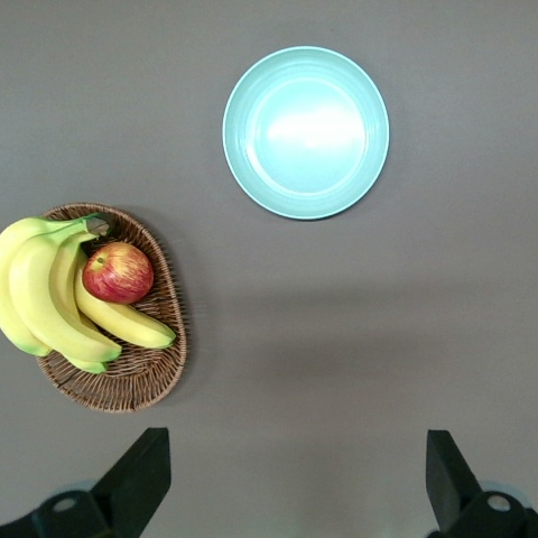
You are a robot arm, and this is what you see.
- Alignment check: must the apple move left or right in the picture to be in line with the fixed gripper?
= right
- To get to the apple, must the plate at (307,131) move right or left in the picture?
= left
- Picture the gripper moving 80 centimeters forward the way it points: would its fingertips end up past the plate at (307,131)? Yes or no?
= Yes.
